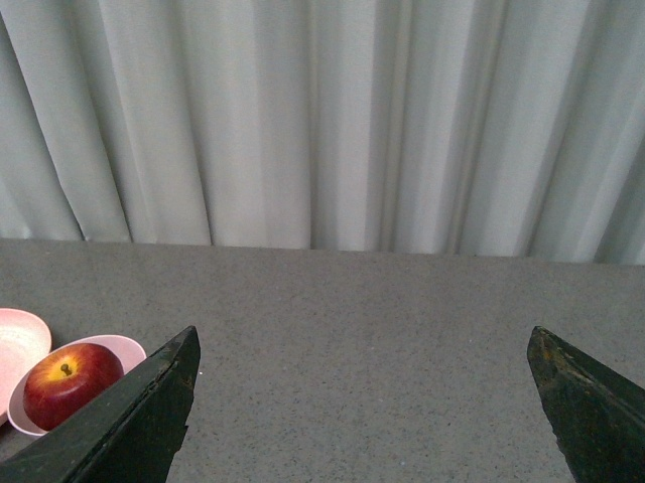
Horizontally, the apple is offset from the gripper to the left.
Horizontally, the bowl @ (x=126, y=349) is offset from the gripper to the left.
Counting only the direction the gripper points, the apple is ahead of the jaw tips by 17 cm.
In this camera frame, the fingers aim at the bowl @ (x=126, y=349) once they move down.
